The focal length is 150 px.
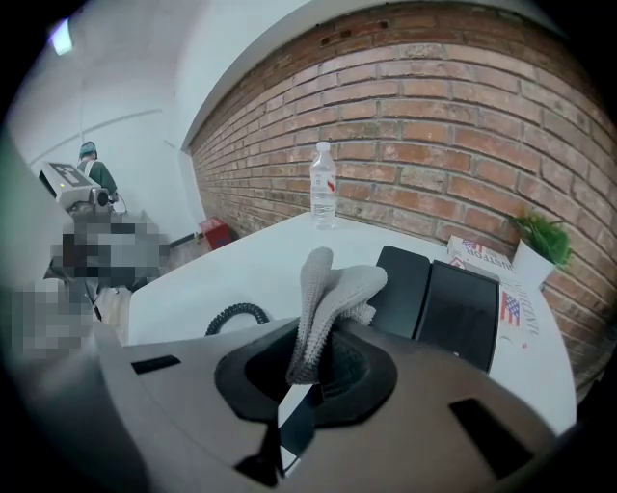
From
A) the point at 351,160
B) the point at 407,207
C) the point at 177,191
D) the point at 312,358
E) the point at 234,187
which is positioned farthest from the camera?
the point at 177,191

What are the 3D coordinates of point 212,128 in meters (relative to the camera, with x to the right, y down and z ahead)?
(-0.797, -0.958, 0.868)

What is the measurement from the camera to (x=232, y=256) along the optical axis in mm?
309

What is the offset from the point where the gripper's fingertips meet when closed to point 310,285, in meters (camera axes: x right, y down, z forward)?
(0.008, -0.022, 0.002)

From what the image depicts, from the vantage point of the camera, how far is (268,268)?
27.2 cm

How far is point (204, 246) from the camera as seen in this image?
6.055 feet

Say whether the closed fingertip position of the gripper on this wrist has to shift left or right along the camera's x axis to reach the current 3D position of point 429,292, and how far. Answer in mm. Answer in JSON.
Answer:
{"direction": "right", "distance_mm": 102}

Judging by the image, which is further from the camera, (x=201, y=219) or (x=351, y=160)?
(x=201, y=219)

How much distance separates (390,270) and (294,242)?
10.40 inches

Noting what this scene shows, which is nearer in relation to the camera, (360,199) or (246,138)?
(360,199)

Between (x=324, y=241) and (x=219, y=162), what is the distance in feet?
3.920

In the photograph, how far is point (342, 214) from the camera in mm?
488

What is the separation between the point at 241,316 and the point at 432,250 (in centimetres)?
42.0

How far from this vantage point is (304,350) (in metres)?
0.078

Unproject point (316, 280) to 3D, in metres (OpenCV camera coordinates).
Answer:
(0.005, 0.028, 0.111)

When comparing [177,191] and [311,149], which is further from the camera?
[177,191]

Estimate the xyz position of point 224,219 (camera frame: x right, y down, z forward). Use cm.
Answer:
(-90.2, -27.6, 139.2)

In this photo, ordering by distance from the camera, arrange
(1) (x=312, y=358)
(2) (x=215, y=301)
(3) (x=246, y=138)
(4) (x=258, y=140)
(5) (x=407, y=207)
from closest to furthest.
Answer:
(1) (x=312, y=358) < (2) (x=215, y=301) < (5) (x=407, y=207) < (4) (x=258, y=140) < (3) (x=246, y=138)

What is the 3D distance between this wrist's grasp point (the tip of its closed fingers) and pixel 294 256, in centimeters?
20.2

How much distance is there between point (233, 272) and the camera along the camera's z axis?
26.0 centimetres

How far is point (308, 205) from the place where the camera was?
0.572 m

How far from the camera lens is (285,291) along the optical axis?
0.221 metres

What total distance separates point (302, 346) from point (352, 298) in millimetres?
45

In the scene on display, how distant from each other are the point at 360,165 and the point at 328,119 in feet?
0.601

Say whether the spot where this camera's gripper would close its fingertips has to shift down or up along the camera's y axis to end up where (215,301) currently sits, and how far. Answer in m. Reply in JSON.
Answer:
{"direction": "down", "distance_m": 0.037}

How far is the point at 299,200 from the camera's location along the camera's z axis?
59.7 cm
